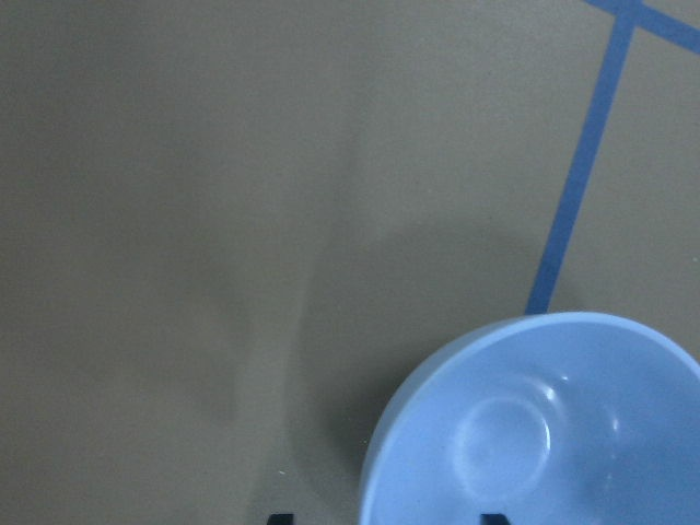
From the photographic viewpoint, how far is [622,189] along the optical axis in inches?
8.85

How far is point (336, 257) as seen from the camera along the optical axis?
8.07 inches

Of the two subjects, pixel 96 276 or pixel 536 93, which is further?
pixel 536 93

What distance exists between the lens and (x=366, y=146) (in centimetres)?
20.4

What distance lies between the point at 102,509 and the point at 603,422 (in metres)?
0.201

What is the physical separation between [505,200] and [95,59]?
0.169 metres

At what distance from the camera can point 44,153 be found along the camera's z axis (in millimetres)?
185

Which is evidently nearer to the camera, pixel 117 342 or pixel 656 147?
pixel 117 342

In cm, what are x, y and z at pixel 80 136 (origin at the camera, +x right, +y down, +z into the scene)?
(-9.9, -4.7, 18.6)

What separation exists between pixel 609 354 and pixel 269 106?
0.162 meters

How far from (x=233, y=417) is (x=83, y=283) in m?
0.077

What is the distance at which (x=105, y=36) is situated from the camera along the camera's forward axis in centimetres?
18.5

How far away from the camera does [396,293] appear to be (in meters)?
0.210

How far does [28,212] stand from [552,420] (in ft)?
0.722

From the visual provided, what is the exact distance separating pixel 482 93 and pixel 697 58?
0.341 feet

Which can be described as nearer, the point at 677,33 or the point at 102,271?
the point at 102,271

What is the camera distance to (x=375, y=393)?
21.1 centimetres

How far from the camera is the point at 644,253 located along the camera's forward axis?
0.751ft

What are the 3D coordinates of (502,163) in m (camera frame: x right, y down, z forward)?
(0.064, -0.043, 0.214)

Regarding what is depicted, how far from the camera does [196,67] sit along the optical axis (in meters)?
0.191

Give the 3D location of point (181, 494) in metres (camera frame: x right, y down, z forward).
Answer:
(-0.067, 0.091, 0.201)
